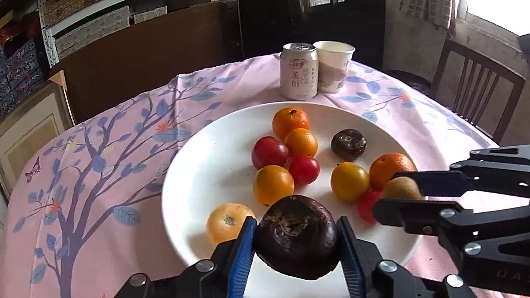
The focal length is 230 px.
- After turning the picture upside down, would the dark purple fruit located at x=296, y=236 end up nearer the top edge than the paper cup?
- Yes.
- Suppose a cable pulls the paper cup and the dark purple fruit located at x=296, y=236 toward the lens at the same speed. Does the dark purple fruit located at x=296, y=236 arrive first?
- Yes.
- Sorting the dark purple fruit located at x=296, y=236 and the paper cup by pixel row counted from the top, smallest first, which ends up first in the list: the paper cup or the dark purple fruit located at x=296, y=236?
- The paper cup.
